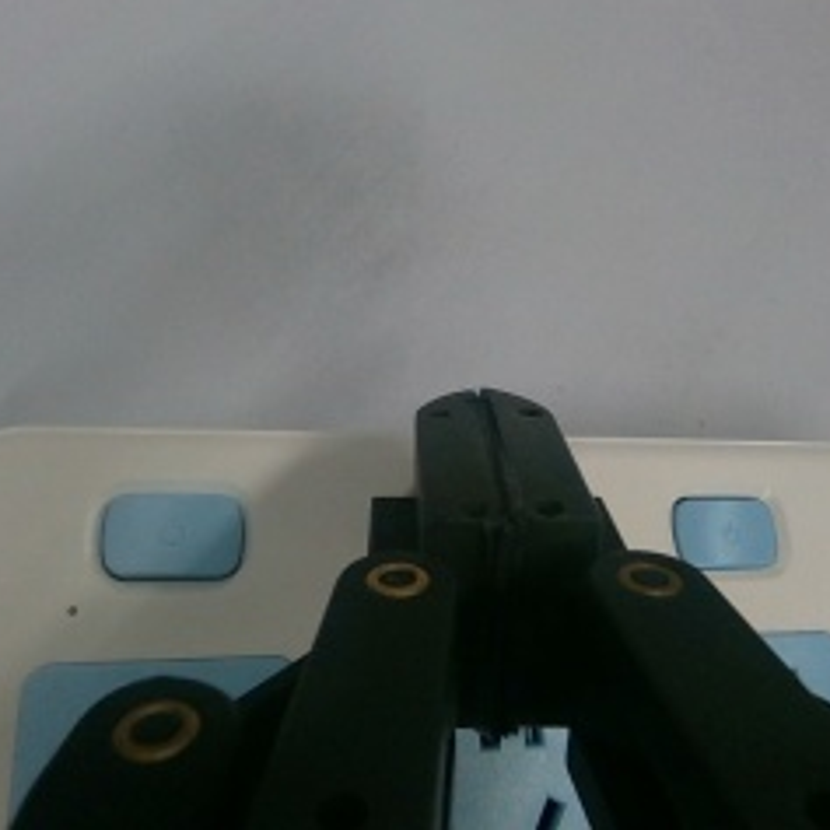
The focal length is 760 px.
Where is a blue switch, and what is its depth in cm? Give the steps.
Pixel: (173, 534)
Edge pixels: (99, 537), (243, 537)
Size in the image = 243 - 99 = 144 px
Physical size ~ 1.9 cm
Distance = focal length * physical size / size in the image = 760 * 1.9 / 144 = 10.0 cm
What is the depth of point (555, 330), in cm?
16.2
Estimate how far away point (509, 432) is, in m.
0.090
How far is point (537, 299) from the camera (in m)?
0.163
